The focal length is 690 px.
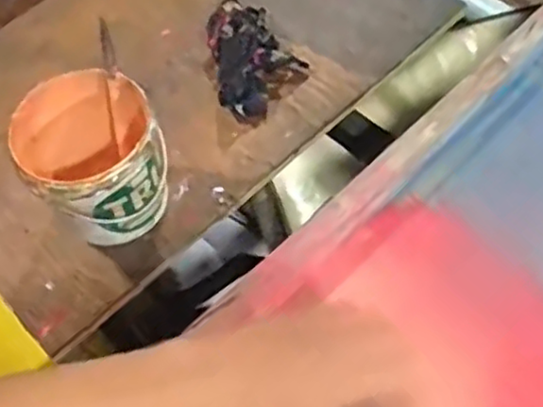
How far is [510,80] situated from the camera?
0.75m

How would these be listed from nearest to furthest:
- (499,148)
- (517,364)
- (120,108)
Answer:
(517,364) → (120,108) → (499,148)

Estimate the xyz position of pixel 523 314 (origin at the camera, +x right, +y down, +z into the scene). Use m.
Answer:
(0.222, 0.098, 0.610)

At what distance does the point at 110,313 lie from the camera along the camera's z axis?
2.096 ft

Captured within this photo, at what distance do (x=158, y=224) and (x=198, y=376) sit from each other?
0.30m

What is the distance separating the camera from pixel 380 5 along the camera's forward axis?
86.5cm

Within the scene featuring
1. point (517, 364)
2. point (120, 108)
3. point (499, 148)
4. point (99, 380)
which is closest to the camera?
point (99, 380)

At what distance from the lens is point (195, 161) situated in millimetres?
718

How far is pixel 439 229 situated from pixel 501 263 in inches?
2.53

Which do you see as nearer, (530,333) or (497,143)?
(530,333)

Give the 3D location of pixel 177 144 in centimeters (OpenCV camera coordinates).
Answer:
(-10.3, -6.5, 75.0)

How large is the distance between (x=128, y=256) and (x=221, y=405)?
30.0 centimetres

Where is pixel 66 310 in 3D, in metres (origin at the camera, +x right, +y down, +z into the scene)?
(-0.192, 0.100, 0.642)

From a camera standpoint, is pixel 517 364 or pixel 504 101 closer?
pixel 517 364

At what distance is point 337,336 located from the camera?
42.9cm

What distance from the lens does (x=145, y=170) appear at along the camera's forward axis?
608mm

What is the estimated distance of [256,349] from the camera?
0.41 m

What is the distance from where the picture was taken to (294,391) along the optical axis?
0.42 metres

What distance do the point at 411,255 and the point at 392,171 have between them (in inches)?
3.23

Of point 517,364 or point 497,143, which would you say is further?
point 497,143

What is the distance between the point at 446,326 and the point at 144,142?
1.007 ft

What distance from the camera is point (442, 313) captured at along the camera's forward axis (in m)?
0.61

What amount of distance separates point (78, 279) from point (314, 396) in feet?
1.06
